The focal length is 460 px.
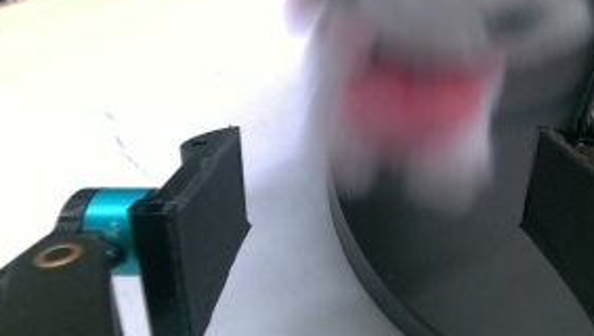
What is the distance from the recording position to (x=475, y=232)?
153 mm

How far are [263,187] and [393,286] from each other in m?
0.06

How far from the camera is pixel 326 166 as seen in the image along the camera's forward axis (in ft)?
0.55

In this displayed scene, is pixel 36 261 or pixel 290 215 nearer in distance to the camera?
pixel 36 261

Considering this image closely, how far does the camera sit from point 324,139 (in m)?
0.18

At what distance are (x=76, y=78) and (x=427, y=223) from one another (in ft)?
0.51

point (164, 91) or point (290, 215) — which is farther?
point (164, 91)

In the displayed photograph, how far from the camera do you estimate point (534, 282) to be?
5.64 inches

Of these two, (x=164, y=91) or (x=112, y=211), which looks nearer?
(x=112, y=211)

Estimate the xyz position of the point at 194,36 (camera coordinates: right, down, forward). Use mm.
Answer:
(-45, -58, 206)

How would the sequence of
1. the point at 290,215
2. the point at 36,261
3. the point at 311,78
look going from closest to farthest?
the point at 36,261 → the point at 290,215 → the point at 311,78

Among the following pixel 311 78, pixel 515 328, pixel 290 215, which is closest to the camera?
pixel 515 328

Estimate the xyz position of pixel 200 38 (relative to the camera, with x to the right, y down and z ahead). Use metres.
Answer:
(-0.042, -0.057, 0.205)

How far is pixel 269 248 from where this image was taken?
0.519ft

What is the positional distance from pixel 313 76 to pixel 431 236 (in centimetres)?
8.3

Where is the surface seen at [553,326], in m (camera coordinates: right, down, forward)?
(0.080, 0.050, 0.136)

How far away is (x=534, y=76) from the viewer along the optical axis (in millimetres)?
183

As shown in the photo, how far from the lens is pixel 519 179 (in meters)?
0.16

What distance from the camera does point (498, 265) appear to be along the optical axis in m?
0.15

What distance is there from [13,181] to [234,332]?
0.10 metres

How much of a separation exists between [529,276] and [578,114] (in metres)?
0.07

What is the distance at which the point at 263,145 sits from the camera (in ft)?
0.58
